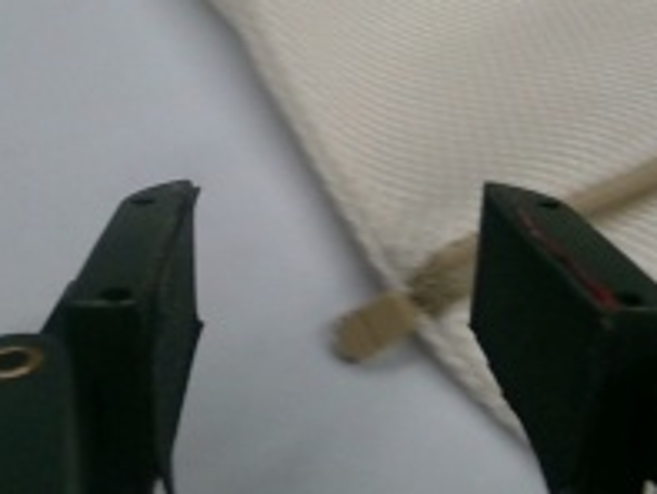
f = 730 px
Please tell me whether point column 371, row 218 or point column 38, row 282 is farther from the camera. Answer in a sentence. From the camera's viewpoint, the farther of point column 371, row 218 and point column 38, row 282 is point column 371, row 218.
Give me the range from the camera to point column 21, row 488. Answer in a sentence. The distance from the camera to point column 21, row 488 is 0.054m.
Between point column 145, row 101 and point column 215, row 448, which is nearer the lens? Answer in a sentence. Between point column 215, row 448 and point column 145, row 101, the one closer to the camera is point column 215, row 448.
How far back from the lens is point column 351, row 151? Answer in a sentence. The estimated depth of point column 351, row 151 from the camera is 0.192m.
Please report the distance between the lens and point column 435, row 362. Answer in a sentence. The distance between the lens and point column 435, row 362 is 0.168m.
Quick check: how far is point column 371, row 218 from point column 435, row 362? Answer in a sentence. A straight line from point column 371, row 218 to point column 435, row 362 would be 0.038m long.
